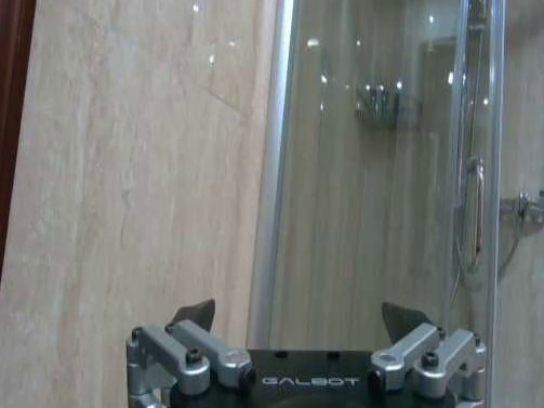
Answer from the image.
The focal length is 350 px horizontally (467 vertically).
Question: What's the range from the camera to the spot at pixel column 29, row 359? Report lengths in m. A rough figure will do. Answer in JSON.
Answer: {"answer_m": 0.39}

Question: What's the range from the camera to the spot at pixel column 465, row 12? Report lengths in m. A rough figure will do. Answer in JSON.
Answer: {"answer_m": 0.63}

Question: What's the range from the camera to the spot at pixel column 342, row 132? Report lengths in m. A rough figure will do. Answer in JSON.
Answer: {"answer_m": 0.75}

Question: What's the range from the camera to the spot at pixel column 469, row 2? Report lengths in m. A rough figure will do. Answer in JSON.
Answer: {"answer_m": 0.63}

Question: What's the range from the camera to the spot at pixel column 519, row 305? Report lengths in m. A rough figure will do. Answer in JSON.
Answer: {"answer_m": 1.21}

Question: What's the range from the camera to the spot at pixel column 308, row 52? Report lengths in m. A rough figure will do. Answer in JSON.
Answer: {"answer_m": 0.79}

